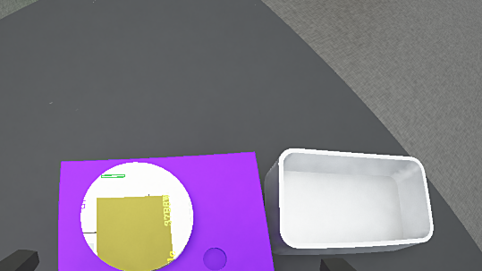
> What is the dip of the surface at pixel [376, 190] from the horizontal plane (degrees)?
About 0°
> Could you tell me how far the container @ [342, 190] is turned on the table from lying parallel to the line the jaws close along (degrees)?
About 3°
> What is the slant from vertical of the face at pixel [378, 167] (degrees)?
About 0°
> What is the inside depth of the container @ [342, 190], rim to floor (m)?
About 0.03 m
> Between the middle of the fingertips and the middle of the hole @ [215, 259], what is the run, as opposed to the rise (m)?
About 0.02 m
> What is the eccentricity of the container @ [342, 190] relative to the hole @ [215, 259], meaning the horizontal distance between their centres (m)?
About 0.11 m
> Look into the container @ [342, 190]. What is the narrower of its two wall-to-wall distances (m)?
About 0.06 m
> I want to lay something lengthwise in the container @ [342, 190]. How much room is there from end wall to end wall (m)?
About 0.11 m
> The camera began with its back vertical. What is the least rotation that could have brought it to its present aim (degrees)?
About 62°
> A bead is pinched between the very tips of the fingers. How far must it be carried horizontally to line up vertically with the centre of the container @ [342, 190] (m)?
About 0.13 m
